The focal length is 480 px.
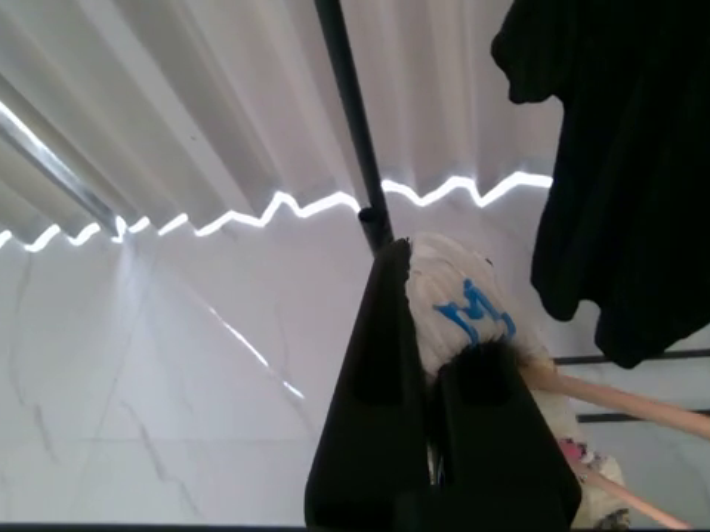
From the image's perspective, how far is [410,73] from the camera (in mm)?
1160

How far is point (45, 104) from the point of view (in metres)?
1.231

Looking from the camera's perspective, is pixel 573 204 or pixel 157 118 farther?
pixel 157 118

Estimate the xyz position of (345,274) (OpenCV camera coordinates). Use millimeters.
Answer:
(-27, 26, 1459)

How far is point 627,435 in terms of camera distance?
3.580ft

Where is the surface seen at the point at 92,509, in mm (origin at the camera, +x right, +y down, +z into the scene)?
(-669, 623, 1237)

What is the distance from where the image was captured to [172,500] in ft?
3.991

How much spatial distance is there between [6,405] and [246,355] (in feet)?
2.381

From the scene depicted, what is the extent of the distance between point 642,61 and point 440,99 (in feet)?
2.576

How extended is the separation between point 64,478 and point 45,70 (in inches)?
40.82

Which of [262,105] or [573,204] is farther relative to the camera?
[262,105]

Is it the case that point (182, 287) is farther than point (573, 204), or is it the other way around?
point (182, 287)

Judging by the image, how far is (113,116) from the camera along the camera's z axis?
1.253 m

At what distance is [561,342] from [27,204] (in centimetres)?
167.3

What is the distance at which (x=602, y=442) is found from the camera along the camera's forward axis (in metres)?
1.086

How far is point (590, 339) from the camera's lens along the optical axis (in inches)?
48.16

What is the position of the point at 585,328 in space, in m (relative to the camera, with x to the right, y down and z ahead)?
(0.602, 0.165, 1.235)

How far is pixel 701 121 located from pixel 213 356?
1272 millimetres

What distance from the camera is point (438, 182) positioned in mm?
1501

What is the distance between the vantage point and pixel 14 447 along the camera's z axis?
1359mm

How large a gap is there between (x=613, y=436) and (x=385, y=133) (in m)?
0.972
